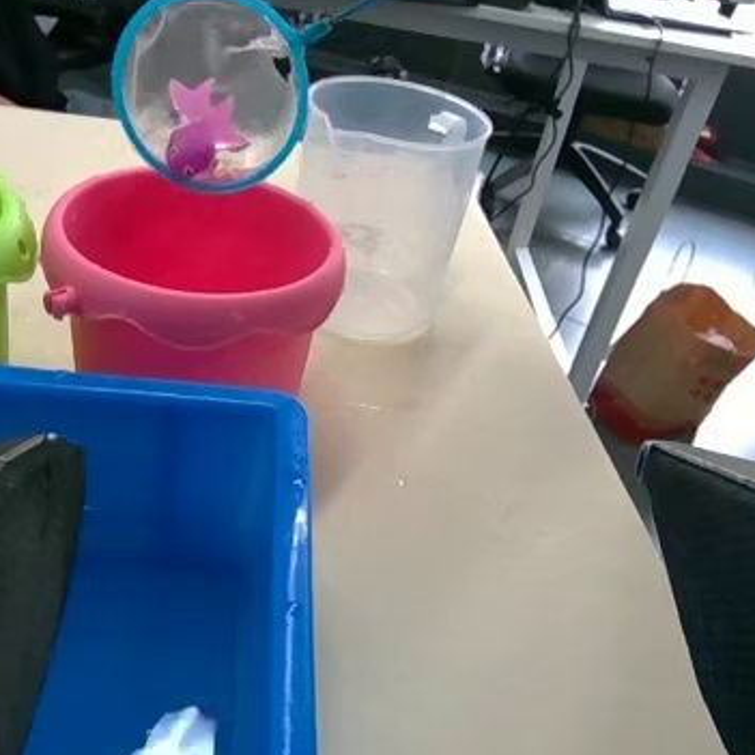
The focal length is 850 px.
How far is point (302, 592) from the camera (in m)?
0.21
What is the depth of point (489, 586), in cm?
33.3
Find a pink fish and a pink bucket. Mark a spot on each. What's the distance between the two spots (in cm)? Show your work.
Pink fish: at (205, 134), depth: about 33.5 cm
Pink bucket: at (130, 241), depth: about 36.1 cm
Offset across the image: about 5.2 cm
Depth offset = 36.1 - 33.5 = 2.6 cm
Straight-line distance = sqrt(offset across the image^2 + depth offset^2) = sqrt(5.2^2 + 2.6^2) = 5.8 cm
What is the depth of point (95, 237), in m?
0.34
